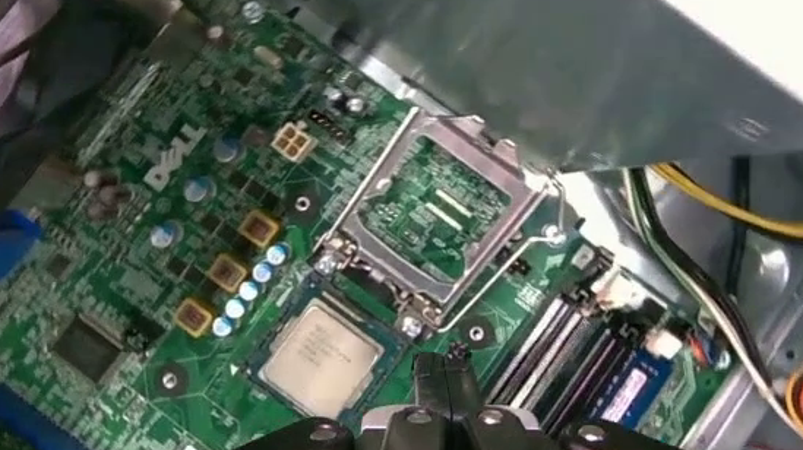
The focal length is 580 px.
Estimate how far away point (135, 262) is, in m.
0.200
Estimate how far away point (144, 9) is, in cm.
17.6
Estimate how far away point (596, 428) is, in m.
0.105
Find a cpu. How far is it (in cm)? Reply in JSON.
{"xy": [319, 355], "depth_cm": 19.4}
